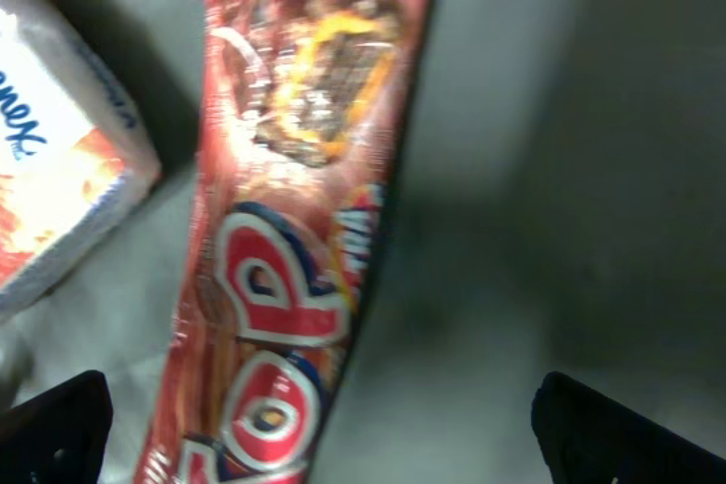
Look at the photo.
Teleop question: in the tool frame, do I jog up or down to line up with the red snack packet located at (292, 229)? up
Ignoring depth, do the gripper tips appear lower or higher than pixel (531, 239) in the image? lower
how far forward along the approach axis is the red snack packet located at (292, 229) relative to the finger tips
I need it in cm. 1.2 centimetres
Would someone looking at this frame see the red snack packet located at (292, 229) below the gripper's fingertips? no
